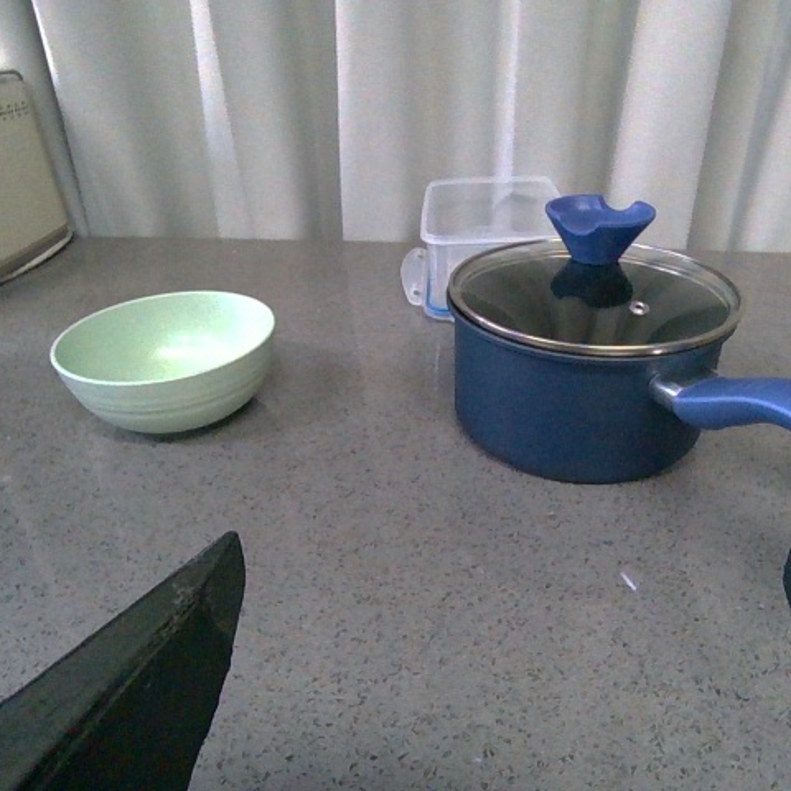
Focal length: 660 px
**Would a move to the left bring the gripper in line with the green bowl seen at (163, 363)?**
Yes

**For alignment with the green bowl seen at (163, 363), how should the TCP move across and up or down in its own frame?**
Left: 21.6 cm, then down: 14.3 cm

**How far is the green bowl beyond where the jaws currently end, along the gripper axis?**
34.9 cm

